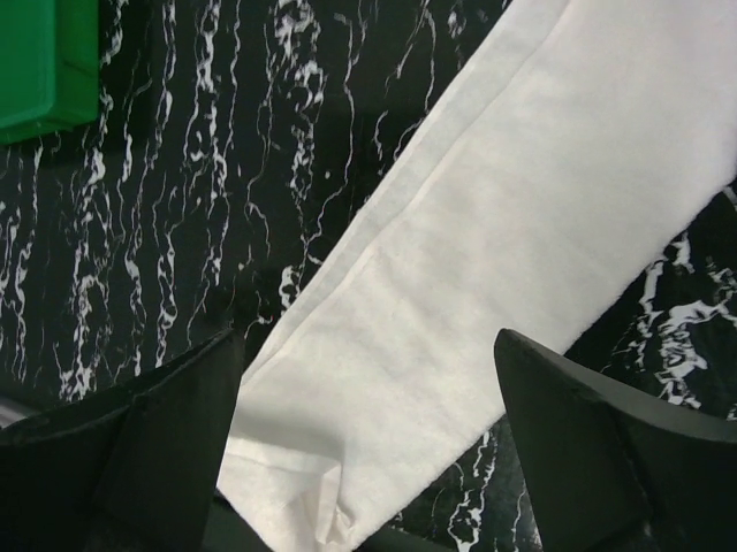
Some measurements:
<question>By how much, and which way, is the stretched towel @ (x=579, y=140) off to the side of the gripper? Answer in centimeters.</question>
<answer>15 centimeters right</answer>
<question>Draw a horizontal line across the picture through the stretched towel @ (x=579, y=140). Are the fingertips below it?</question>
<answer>Yes</answer>
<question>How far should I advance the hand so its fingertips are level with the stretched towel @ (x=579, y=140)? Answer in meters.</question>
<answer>Around 0.20 meters</answer>
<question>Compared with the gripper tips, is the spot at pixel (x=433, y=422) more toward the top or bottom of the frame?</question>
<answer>Bottom</answer>
